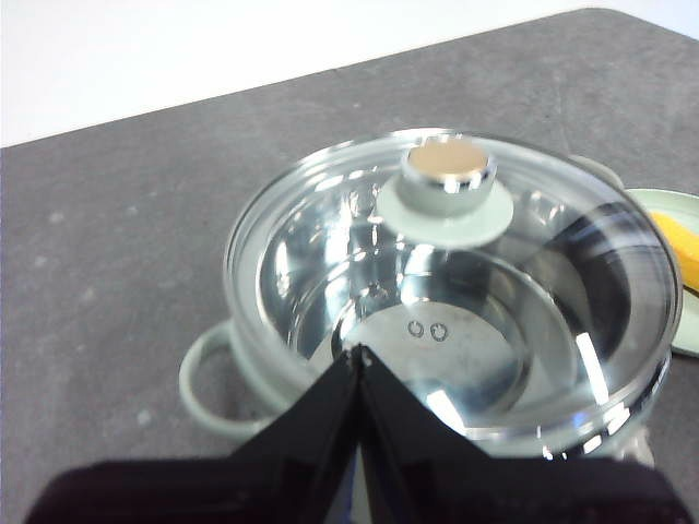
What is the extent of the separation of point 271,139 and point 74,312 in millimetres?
326

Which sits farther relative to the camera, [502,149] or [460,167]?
[502,149]

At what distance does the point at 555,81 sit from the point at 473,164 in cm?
61.7

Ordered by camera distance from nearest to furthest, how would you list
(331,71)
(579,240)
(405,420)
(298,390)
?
(405,420)
(298,390)
(579,240)
(331,71)

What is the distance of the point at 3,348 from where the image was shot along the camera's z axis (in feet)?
1.367

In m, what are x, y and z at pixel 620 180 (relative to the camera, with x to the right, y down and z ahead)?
(0.293, -0.092, 0.555)

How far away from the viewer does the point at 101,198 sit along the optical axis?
568 millimetres

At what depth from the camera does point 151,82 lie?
0.697 m

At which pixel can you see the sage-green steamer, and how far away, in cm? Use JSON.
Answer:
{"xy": [259, 355], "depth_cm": 23.3}

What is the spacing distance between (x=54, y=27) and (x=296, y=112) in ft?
1.015

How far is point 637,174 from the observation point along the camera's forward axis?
1.845 ft

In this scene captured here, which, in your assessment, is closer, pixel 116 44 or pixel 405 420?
pixel 405 420

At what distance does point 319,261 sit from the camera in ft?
1.160

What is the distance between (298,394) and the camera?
21.8 centimetres

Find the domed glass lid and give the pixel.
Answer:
(327, 235)

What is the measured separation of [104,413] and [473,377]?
10.78 inches

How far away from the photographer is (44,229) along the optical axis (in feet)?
1.740

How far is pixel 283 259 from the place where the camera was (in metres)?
0.321

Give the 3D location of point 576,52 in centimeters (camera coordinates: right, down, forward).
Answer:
(36.3, -35.0, 82.9)
